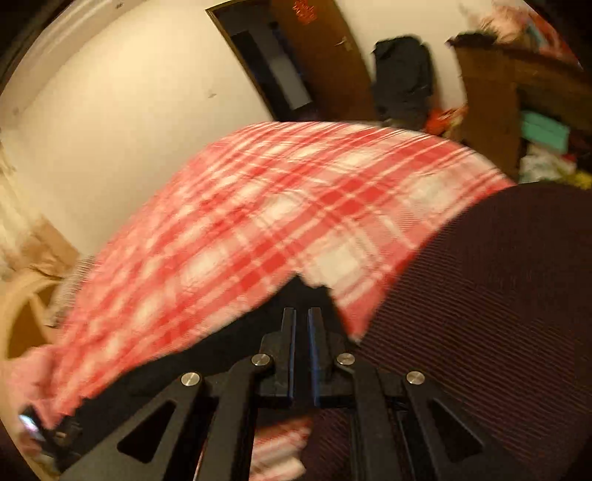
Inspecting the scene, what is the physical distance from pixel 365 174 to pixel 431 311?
0.800 ft

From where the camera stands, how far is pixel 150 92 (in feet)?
4.655

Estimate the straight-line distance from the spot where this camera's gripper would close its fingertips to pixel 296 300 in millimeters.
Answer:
121

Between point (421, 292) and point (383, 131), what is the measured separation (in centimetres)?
40.3

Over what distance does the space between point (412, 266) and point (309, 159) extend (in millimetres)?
345

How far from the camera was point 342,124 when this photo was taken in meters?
0.563

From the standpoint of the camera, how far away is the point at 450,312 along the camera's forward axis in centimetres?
15.6

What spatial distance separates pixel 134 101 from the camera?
1371 millimetres

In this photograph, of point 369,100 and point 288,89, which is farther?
point 288,89

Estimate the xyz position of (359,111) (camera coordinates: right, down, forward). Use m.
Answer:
(0.666, -1.566, 2.069)

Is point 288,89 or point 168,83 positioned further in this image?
point 288,89

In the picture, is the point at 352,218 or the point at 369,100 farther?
the point at 369,100

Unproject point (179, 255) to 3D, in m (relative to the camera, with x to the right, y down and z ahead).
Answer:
(-0.258, 0.000, 0.448)

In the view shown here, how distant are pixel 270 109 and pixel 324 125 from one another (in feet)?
6.619

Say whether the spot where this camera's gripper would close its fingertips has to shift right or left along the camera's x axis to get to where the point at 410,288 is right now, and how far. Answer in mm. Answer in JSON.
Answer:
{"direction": "right", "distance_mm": 103}

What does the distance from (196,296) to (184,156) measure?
2.091 m

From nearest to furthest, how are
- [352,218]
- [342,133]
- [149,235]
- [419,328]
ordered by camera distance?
[419,328] → [352,218] → [342,133] → [149,235]

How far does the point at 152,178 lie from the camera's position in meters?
1.779

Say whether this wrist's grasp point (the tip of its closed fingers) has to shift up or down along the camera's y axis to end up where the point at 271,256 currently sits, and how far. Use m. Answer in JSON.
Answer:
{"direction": "up", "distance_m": 0.034}

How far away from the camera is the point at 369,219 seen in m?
0.276

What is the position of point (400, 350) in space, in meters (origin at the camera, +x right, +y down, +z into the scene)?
(0.083, 0.077, 0.159)

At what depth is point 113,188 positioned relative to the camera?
5.172 feet

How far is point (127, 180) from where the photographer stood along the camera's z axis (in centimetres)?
163.5

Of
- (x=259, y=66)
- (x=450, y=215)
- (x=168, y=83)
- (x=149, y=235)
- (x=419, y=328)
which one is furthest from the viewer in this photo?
(x=259, y=66)

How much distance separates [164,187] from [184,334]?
126.8 centimetres

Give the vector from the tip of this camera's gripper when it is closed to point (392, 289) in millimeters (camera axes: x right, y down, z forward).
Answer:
(88, -4, 71)

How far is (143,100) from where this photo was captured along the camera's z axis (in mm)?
1419
